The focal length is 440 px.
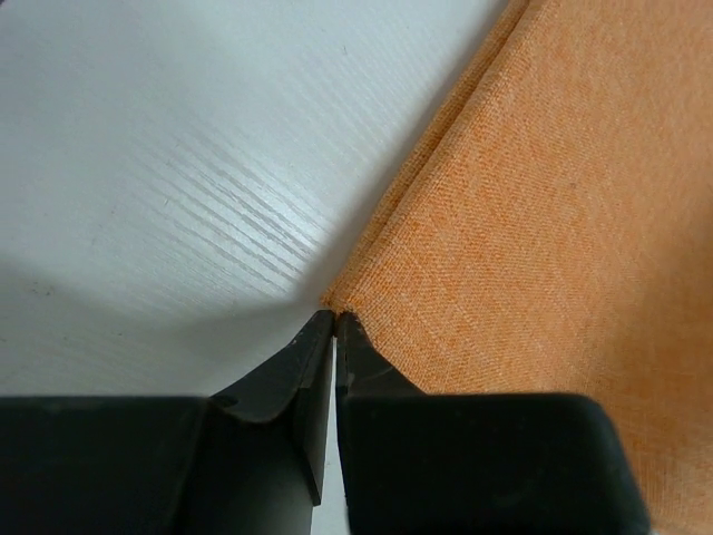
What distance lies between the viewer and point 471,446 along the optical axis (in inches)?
1.25

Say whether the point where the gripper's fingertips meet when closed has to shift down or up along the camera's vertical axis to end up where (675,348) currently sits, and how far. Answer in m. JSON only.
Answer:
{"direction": "down", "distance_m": 0.025}

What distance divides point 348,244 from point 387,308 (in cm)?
2.8

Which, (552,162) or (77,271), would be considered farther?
(552,162)

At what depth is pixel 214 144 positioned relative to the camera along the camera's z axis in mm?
131

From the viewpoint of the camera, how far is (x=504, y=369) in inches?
7.44

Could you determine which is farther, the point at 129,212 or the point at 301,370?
the point at 129,212

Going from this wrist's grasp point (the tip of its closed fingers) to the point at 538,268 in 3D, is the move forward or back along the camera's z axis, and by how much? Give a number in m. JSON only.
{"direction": "forward", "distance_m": 0.039}

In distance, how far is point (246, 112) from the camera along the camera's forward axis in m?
0.135

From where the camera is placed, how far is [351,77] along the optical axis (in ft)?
0.503

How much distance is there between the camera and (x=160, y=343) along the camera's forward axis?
13.0cm

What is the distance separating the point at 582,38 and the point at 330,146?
12.1 cm

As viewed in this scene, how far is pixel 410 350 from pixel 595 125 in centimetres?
13.2

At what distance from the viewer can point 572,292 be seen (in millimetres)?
201

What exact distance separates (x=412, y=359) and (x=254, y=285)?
0.064 m

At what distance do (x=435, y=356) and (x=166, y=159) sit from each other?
0.380ft

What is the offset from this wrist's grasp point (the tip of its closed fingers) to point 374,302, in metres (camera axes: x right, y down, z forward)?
(0.011, -0.006, 0.000)

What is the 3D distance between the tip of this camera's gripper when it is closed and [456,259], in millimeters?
52

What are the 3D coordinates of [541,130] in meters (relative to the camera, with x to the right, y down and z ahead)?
(0.076, -0.059, 0.180)

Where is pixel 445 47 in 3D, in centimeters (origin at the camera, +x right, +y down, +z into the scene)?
(3.4, -9.0, 17.2)

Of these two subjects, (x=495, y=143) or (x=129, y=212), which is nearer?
(x=129, y=212)

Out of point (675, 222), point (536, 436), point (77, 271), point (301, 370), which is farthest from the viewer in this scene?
point (675, 222)

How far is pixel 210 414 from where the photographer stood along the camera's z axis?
0.036 meters

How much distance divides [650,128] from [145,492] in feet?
0.816

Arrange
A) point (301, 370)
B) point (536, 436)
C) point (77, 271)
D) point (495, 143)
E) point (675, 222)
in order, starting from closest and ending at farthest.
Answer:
point (536, 436) → point (301, 370) → point (77, 271) → point (495, 143) → point (675, 222)

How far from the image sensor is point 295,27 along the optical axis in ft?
0.457

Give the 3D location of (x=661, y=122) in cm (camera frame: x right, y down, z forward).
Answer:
(14.5, -7.3, 20.8)
